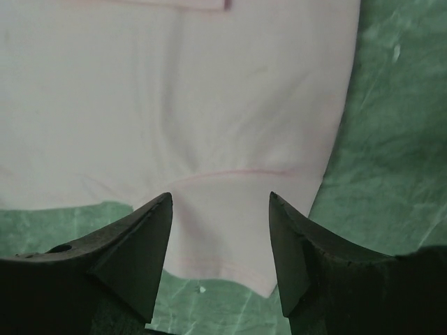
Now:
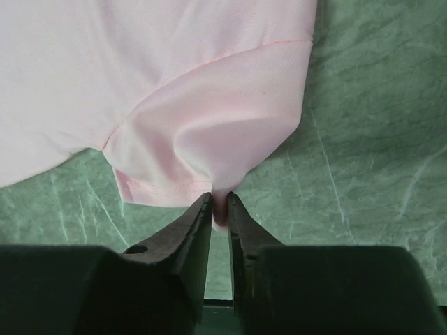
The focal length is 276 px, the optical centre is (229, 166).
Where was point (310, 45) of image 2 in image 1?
[318, 182]
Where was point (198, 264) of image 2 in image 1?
on the gripper
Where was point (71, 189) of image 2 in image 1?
[91, 225]
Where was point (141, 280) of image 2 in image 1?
on the gripper
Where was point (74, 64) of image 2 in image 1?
[127, 137]
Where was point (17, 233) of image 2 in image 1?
[23, 248]
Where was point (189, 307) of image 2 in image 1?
on the gripper
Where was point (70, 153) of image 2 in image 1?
[103, 201]
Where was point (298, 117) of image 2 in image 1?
hidden
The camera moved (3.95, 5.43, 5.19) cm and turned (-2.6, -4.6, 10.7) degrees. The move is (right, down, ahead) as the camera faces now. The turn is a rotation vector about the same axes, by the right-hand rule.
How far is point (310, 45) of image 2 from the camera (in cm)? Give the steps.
In image 1: (318, 182)
Lens distortion: small
Without the rotation = (318, 182) rotated by (2.6, 4.6, -10.7) degrees = (343, 150)
Disparity in y = 150 − 45 = 105 px
Pixels from centre = 150 − 166 = -16 px
Depth = (focal length × move down − pixels from centre × move ahead) ÷ disparity = (276 × 5.43 − (-16) × 5.19) ÷ 105 = (1498.68 − (-83.04)) ÷ 105 = 1581.72 ÷ 105 = 15.1 cm
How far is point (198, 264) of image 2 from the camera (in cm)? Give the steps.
In image 1: it moves with the camera, so can't triangulate
Depth ≈ 9.7 cm
